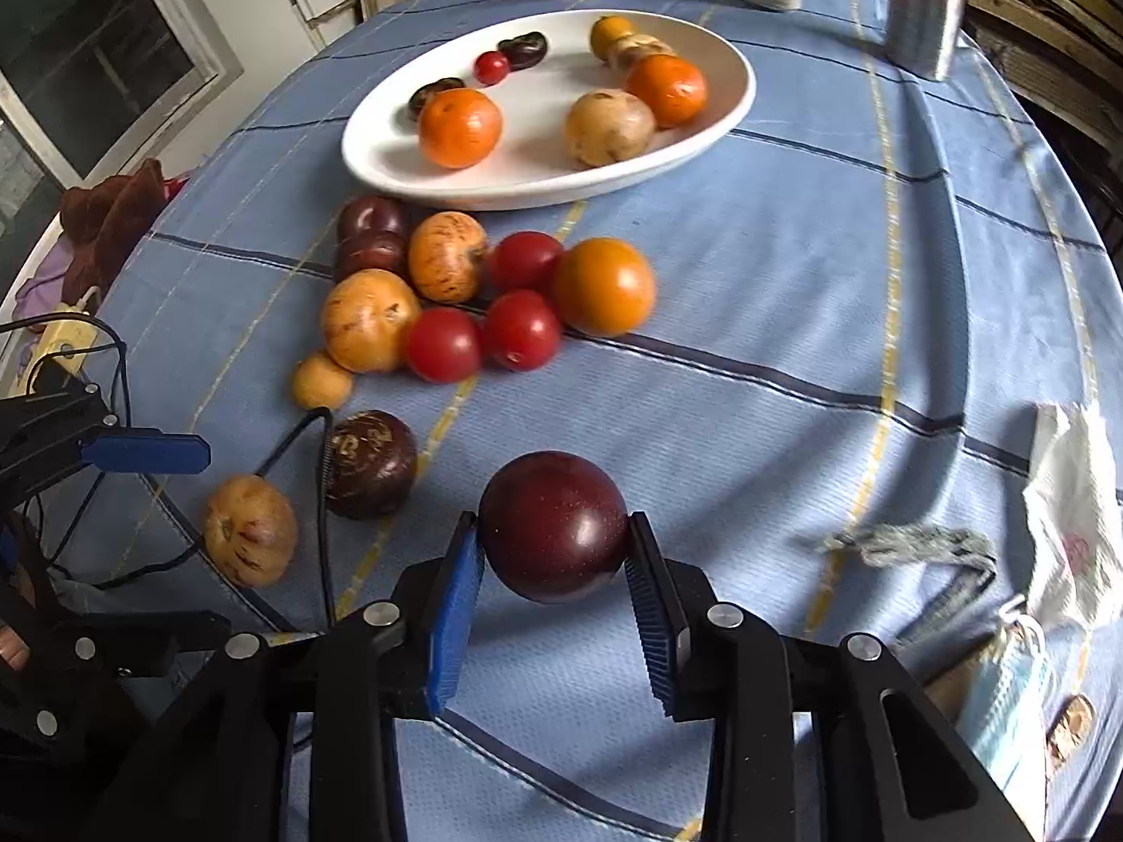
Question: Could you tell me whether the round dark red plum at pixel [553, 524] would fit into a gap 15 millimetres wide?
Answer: nope

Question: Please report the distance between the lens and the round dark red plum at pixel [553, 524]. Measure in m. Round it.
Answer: ~0.10 metres

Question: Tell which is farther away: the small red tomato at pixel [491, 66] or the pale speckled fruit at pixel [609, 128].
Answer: the small red tomato

